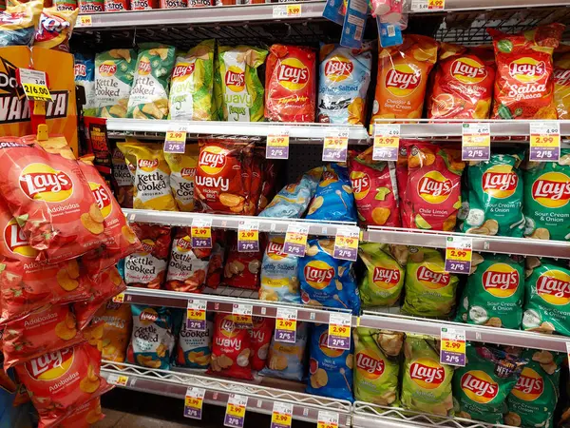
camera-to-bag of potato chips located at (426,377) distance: 1.87 meters
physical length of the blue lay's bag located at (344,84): 0.27 meters
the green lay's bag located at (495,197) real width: 0.18 meters
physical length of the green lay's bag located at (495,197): 0.27 meters
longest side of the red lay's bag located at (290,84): 0.27 meters
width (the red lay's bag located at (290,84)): 0.18 meters
